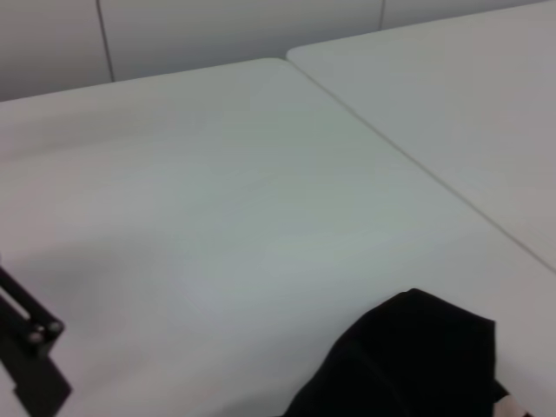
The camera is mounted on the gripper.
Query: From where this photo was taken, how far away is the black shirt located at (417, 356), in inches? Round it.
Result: It's about 12 inches away.
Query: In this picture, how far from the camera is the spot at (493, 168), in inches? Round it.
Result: I'd estimate 19 inches.
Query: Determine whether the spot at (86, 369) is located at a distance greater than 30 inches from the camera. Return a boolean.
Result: false
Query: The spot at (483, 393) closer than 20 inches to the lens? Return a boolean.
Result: true
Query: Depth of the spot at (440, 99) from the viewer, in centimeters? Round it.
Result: About 58 centimeters from the camera.
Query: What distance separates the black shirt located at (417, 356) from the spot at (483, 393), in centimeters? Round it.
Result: 4 centimeters or so.
